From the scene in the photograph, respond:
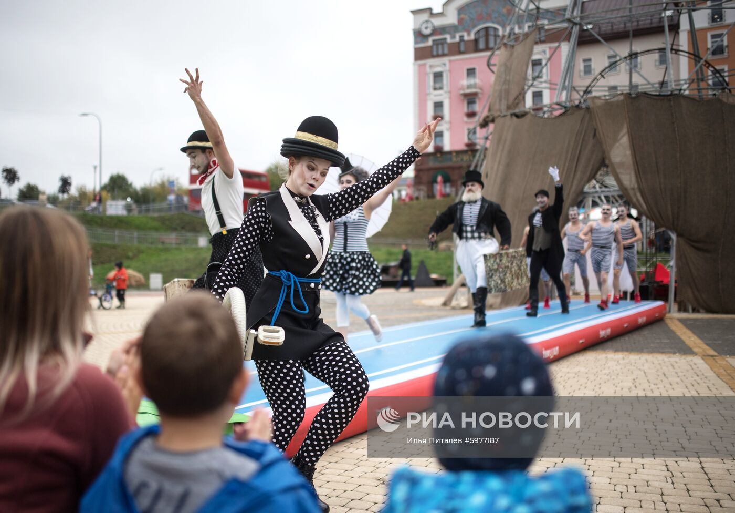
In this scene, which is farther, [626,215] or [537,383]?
[626,215]

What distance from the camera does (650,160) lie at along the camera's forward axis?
1370 cm

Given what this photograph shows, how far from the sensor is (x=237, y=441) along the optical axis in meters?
1.68

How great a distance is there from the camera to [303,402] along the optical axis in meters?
3.40

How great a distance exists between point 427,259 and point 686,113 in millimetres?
28617

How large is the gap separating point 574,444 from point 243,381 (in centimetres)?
371

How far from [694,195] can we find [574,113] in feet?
10.0

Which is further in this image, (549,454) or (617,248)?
(617,248)

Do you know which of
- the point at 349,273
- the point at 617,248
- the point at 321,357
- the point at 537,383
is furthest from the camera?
the point at 617,248

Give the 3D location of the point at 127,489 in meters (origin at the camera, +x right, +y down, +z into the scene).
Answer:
(-0.52, 0.50, 1.40)

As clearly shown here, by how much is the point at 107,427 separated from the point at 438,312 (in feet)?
46.9

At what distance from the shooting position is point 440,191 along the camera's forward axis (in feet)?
194

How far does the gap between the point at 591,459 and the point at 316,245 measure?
240 centimetres

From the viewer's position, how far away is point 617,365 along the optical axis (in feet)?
25.4

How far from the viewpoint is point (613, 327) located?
1020 centimetres

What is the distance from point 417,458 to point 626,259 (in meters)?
10.6

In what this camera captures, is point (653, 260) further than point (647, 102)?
Yes

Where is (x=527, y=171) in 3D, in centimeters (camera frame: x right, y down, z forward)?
(361, -192, 1462)

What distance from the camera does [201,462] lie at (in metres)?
1.38

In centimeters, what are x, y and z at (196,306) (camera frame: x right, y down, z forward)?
(-39, 11, 146)

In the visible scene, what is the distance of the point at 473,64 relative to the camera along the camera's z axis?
5738cm

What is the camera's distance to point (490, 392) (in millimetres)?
1529

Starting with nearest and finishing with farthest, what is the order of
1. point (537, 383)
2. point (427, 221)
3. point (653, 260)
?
point (537, 383), point (653, 260), point (427, 221)
